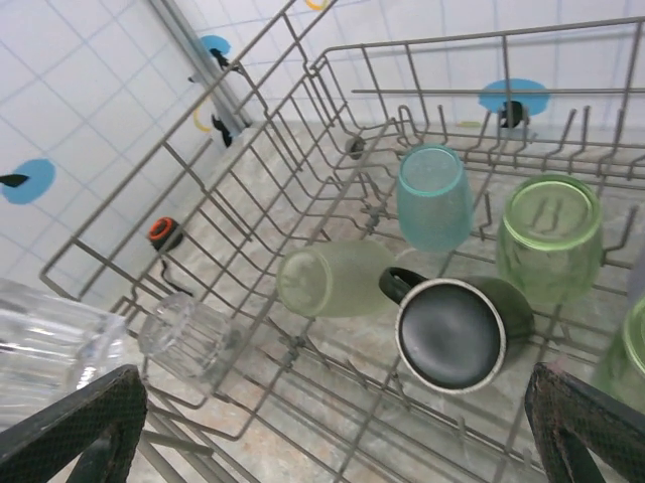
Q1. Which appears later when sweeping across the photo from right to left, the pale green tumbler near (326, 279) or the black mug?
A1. The pale green tumbler

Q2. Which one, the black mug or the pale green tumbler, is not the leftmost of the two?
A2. The black mug

